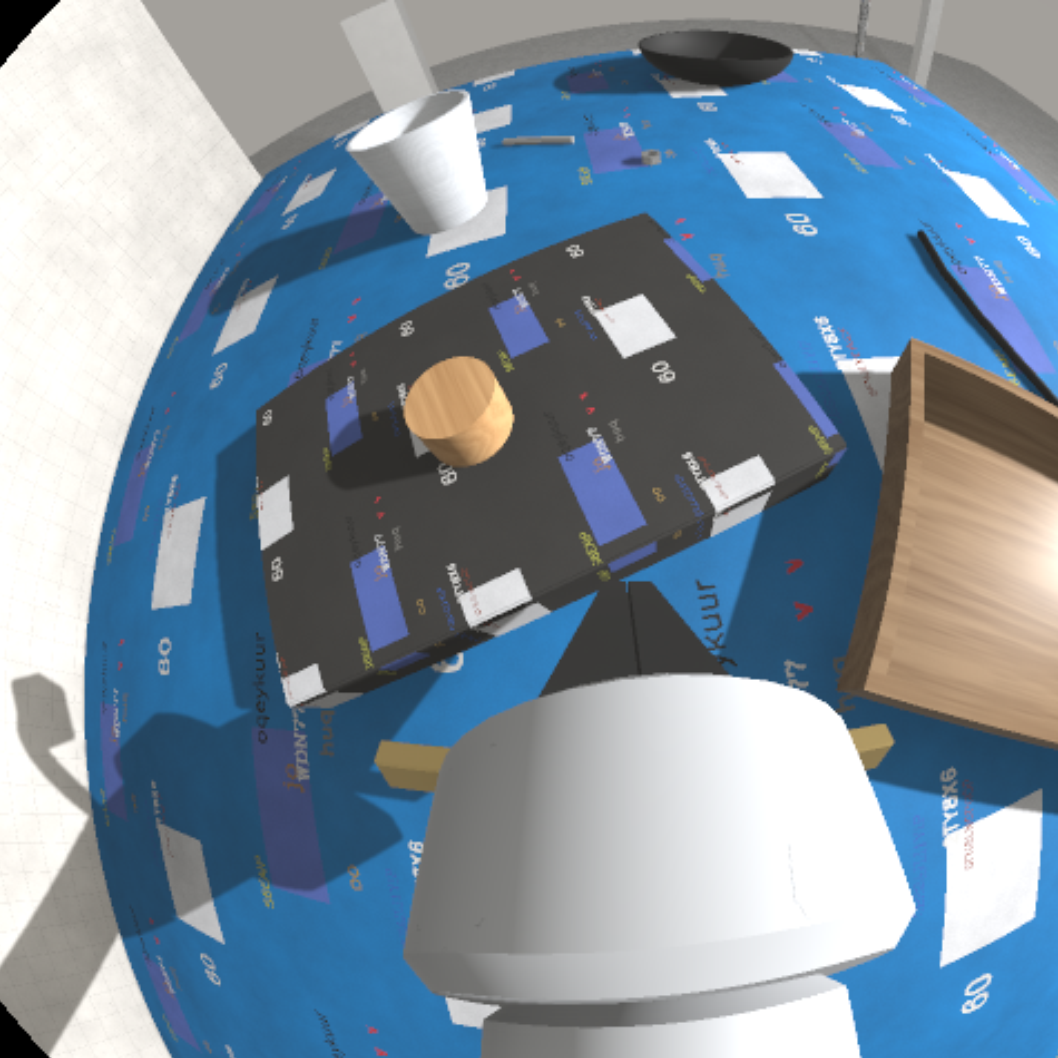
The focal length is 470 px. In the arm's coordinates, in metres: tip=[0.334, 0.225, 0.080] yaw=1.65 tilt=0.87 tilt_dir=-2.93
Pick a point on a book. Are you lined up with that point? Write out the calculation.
Book: at (573, 475)
Where the gripper would land if it went straight down: (634, 606)
Gap right in the image: about -0.017 m
Gap up in the image: about 0.039 m
Image right, in the arm's axes = (cos(yaw), sin(yaw)) = (cos(1.65), sin(1.65)) = (-0.079, 0.997)
Image up, in the arm's axes = (-sin(yaw), cos(yaw)) = (-0.997, -0.079)
Move = gap right * image right + gap up * image up = -0.017 * (-0.079, 0.997) + 0.039 * (-0.997, -0.079) = (-0.038, -0.020) m
New position = tip + move = (0.334, 0.225) + (-0.038, -0.020) = (0.296, 0.205) m
Distance to move = sqrt((-0.038)^2 + (-0.020)^2) = 0.043 m
Lined up (within 0.02 m)? 0.043 >= 0.02, so no
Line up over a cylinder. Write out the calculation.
Cylinder: at (459, 410)
Where the gripper would land if it went straight down: (634, 606)
Gap right in the image: about -0.050 m
Gap up in the image: about 0.056 m
Image right, in the arm's axes = (cos(yaw), sin(yaw)) = (cos(1.65), sin(1.65)) = (-0.079, 0.997)
Image up, in the arm's axes = (-sin(yaw), cos(yaw)) = (-0.997, -0.079)
Move = gap right * image right + gap up * image up = -0.050 * (-0.079, 0.997) + 0.056 * (-0.997, -0.079) = (-0.052, -0.054) m
New position = tip + move = (0.334, 0.225) + (-0.052, -0.054) = (0.282, 0.171) m
Distance to move = sqrt((-0.052)^2 + (-0.054)^2) = 0.075 m
Lined up before moving (within 0.02 m)? 0.075 >= 0.02, so no
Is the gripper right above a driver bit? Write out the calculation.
Driver bit: at (540, 141)
Where the gripper would land if it went straight down: (634, 606)
Gap right in the image: about -0.053 m
Gap up in the image: about 0.356 m
Image right, in the arm's axes = (cos(yaw), sin(yaw)) = (cos(1.65), sin(1.65)) = (-0.079, 0.997)
Image up, in the arm's axes = (-sin(yaw), cos(yaw)) = (-0.997, -0.079)
Move = gap right * image right + gap up * image up = -0.053 * (-0.079, 0.997) + 0.356 * (-0.997, -0.079) = (-0.351, -0.081) m
New position = tip + move = (0.334, 0.225) + (-0.351, -0.081) = (-0.017, 0.144) m
Distance to move = sqrt((-0.351)^2 + (-0.081)^2) = 0.360 m
Lined up (within 0.02 m)? 0.360 >= 0.02, so no
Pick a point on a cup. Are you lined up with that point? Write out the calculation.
Cup: at (426, 161)
Where the gripper would land if it went straight down: (634, 606)
Gap right in the image: about -0.099 m
Gap up in the image: about 0.239 m
Image right, in the arm's axes = (cos(yaw), sin(yaw)) = (cos(1.65), sin(1.65)) = (-0.079, 0.997)
Image up, in the arm's axes = (-sin(yaw), cos(yaw)) = (-0.997, -0.079)
Move = gap right * image right + gap up * image up = -0.099 * (-0.079, 0.997) + 0.239 * (-0.997, -0.079) = (-0.230, -0.118) m
New position = tip + move = (0.334, 0.225) + (-0.230, -0.118) = (0.104, 0.107) m
Distance to move = sqrt((-0.230)^2 + (-0.118)^2) = 0.259 m
Lined up (within 0.02 m)? 0.259 >= 0.02, so no
